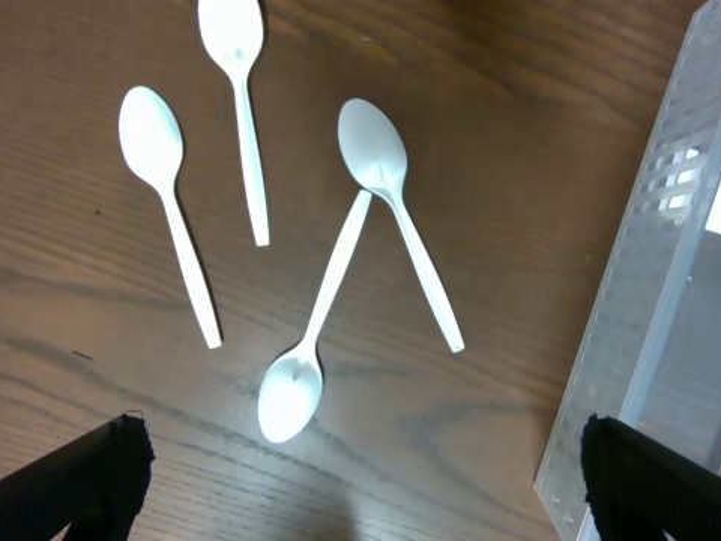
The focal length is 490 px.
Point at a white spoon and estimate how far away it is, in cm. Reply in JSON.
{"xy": [373, 148], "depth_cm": 29.8}
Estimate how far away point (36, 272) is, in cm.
30.4
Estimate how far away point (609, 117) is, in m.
0.301
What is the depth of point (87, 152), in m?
0.301
